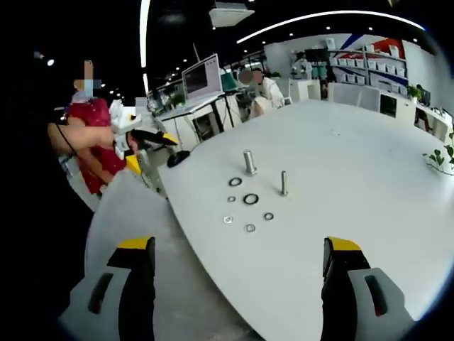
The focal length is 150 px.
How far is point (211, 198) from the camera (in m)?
0.356
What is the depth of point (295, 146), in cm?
45.0
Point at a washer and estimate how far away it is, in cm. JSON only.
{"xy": [251, 198], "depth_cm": 32.3}
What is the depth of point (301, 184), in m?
0.314
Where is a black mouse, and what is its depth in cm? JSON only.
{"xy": [179, 156], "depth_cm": 56.9}
